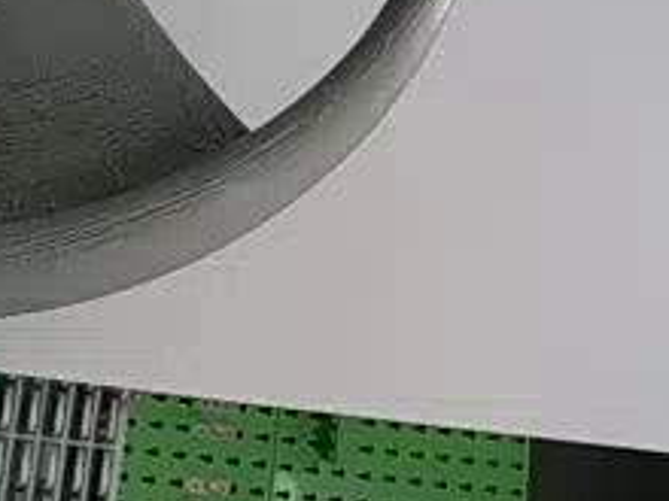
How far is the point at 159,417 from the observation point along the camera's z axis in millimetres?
1136

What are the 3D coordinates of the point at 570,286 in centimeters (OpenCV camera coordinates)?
(13.5, 2.2, 41.2)

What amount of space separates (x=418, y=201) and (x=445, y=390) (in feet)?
0.358

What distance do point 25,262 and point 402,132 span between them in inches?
12.39

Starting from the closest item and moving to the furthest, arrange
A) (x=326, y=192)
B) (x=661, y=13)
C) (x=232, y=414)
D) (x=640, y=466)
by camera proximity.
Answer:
(x=326, y=192), (x=661, y=13), (x=232, y=414), (x=640, y=466)

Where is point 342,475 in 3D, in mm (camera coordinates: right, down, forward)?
(11, 408, 1192)

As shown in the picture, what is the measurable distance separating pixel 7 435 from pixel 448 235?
0.827 m

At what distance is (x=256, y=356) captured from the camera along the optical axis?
0.358 m

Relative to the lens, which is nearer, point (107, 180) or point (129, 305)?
point (107, 180)

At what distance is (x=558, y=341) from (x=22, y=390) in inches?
32.81

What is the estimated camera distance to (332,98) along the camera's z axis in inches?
5.49

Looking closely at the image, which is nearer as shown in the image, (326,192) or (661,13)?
(326,192)

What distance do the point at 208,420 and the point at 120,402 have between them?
0.215 metres

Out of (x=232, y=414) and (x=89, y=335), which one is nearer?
(x=89, y=335)

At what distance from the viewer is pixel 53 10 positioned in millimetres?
147

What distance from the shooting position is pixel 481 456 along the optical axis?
126.4 cm

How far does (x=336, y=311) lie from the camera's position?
0.374 meters

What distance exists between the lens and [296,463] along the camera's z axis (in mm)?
1179

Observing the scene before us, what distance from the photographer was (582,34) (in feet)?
1.470

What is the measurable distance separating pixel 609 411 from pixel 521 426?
0.177 feet

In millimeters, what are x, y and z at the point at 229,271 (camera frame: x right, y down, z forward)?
(-59, 12, 363)

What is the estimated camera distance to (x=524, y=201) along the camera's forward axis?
41.6 cm

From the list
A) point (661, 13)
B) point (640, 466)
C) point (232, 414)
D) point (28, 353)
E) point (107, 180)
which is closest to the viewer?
point (107, 180)
